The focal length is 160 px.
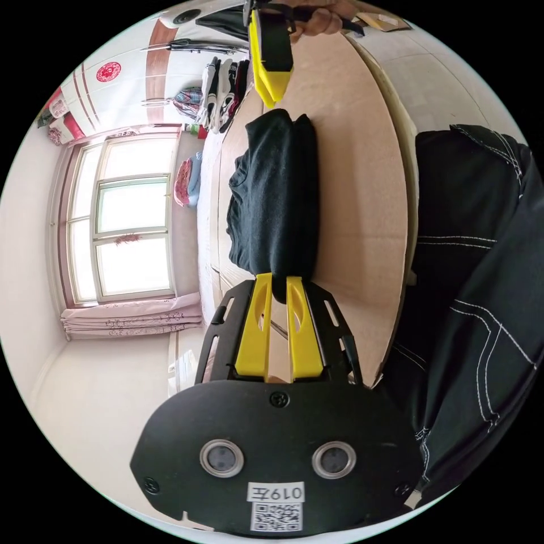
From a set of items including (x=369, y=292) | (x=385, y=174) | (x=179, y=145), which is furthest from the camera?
(x=179, y=145)

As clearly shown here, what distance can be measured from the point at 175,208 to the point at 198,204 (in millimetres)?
676

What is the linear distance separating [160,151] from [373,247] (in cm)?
427.3

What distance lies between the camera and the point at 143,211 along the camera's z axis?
2.39 m

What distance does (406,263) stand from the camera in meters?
0.13

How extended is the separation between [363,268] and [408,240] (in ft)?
0.20

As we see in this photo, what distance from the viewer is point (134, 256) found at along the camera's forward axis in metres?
2.43

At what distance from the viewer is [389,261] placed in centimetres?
14.5

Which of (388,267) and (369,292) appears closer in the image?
(388,267)

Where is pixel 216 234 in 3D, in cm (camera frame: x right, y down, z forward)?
(-35.6, -25.0, 93.8)

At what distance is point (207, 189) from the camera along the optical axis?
1480 mm

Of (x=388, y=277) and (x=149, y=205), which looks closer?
(x=388, y=277)

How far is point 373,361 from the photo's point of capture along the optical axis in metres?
0.17

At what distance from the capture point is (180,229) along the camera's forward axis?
2.59 meters

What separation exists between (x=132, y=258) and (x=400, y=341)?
3.74 metres

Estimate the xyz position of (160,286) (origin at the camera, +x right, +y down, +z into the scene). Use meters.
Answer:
(-2.331, 0.230, 2.780)

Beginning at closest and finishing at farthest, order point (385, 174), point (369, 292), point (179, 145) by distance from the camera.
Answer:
point (385, 174)
point (369, 292)
point (179, 145)

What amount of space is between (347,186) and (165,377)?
101.60 inches

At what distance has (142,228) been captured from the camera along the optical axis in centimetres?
242.0

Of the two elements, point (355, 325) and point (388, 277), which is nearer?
point (388, 277)

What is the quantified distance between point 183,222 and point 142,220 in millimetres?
947

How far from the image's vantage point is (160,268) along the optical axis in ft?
8.98

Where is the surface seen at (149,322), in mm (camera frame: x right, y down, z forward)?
(-2298, 864, 2338)
